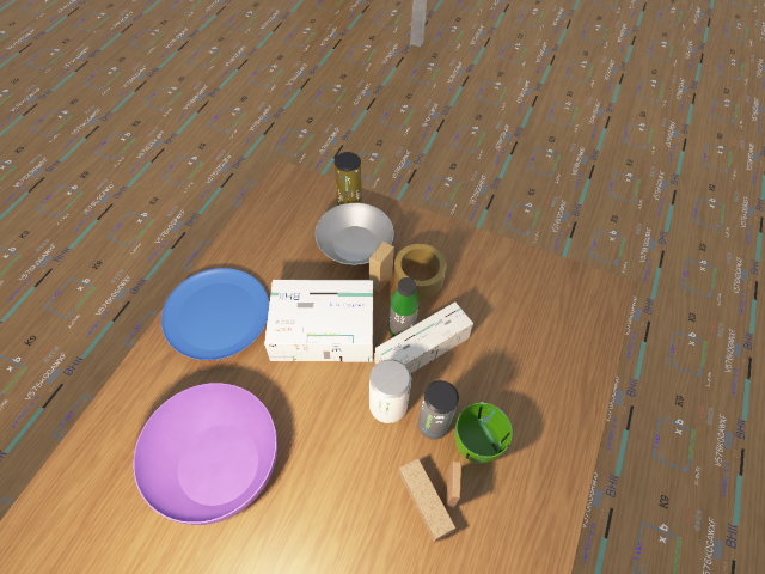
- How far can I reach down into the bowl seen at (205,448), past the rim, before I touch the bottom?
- 8.4 centimeters
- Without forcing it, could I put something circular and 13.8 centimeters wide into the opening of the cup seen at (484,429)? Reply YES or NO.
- NO
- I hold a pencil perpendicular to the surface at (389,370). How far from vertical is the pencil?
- 0°
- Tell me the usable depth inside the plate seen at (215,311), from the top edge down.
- 1.4 centimeters
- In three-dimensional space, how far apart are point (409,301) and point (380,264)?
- 11.1 centimeters
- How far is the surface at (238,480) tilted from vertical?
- 90°
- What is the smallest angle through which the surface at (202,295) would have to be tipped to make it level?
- 0°
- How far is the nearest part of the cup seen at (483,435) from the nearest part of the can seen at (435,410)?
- 0.8 centimeters
